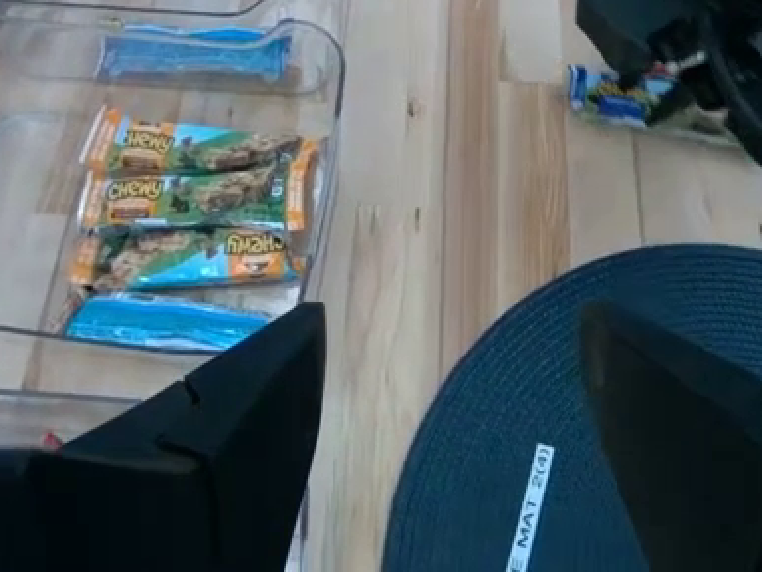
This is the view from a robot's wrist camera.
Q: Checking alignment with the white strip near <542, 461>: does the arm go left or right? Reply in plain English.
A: That's right.
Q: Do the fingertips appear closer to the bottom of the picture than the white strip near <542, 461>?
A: No.
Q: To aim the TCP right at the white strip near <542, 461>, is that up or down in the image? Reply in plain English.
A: Shift down.
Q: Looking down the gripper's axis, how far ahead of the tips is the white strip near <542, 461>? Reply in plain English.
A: Roughly 18.1 centimeters ahead of the tips.
